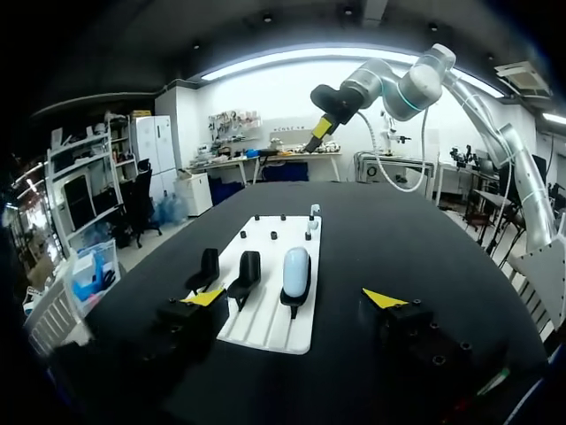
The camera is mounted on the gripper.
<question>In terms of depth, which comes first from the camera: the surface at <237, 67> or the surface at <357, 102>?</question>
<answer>the surface at <357, 102></answer>
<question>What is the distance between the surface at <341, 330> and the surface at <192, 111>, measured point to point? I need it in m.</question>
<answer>4.34 m</answer>
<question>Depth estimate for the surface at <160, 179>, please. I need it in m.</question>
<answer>2.62 m</answer>
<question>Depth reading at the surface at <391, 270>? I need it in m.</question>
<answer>0.24 m</answer>
